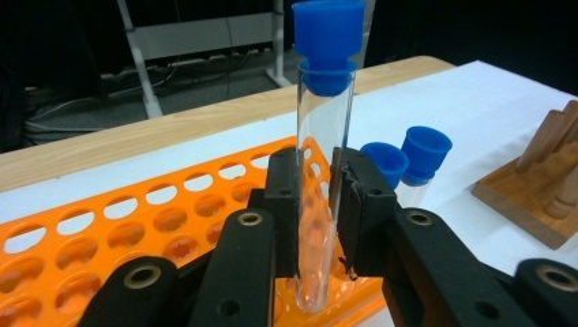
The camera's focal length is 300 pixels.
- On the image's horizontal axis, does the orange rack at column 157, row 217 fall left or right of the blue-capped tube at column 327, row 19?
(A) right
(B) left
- B
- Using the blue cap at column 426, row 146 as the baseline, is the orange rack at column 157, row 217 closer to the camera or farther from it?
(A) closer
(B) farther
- B
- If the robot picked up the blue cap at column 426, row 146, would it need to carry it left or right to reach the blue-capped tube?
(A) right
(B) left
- B
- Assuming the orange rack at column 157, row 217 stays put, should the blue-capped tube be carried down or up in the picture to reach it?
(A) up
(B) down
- B
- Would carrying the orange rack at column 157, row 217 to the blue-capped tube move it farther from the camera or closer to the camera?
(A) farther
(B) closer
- B
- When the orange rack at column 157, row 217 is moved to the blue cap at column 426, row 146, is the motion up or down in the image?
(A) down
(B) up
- B
